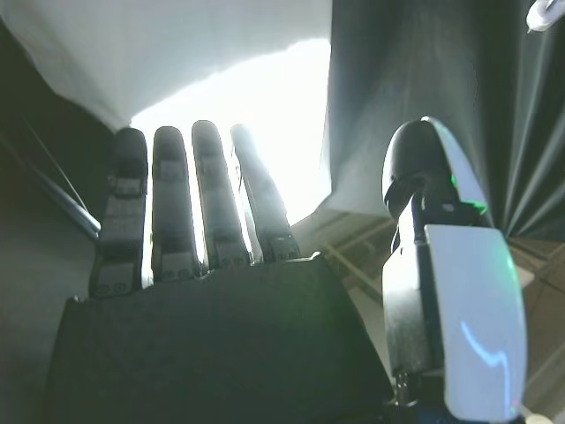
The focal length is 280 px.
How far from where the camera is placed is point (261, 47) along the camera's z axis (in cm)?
57.0

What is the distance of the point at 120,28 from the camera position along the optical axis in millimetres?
452

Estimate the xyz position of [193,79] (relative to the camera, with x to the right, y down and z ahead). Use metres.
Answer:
(-0.183, -0.281, 0.553)

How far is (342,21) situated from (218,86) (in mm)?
313

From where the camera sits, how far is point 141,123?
1.842 ft

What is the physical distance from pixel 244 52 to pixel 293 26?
0.381 ft

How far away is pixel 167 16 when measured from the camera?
1.548ft

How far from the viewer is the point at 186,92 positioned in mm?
562

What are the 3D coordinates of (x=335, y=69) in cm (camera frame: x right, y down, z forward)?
(12.5, -37.1, 68.1)

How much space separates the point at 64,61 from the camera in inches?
17.69

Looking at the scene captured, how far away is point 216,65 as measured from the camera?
21.91 inches

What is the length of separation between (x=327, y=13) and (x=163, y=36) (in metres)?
0.339

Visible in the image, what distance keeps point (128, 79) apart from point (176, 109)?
0.324ft

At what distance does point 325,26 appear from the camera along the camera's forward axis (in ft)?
1.946

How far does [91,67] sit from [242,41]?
0.279m

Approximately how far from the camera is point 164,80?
1.744 feet

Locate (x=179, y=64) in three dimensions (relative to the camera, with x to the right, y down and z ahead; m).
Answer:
(-0.202, -0.298, 0.525)

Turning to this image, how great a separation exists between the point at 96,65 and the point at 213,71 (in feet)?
0.675
